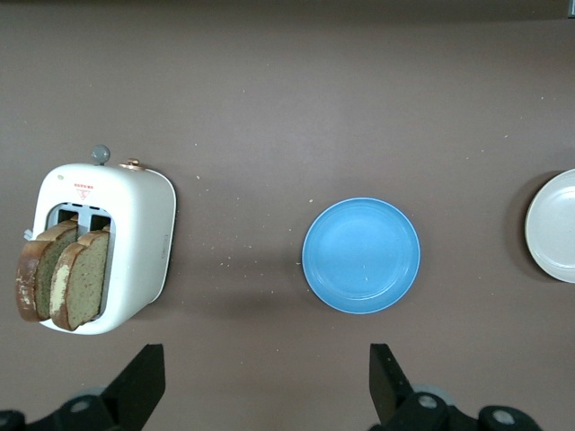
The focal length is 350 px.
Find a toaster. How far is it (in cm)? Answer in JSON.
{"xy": [128, 197], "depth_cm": 43.5}
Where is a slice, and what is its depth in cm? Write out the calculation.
Pixel: (40, 253)
Edges: (23, 318), (55, 225)
Span in pixels = √((55 − 23)² + (318 − 225)²) = 98 px
True span ≈ 10.9 cm
Depth = focal length × true span / span in pixels = 350 × 10.9 / 98 = 38.9 cm
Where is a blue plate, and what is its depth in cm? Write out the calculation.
Pixel: (360, 256)
Edges: (335, 307), (387, 202)
Span in pixels = √((387 − 335)² + (307 − 202)²) = 117 px
True span ≈ 19.8 cm
Depth = focal length × true span / span in pixels = 350 × 19.8 / 117 = 59.2 cm
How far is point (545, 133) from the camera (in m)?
0.589
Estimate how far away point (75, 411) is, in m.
0.100
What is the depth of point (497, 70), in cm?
57.8
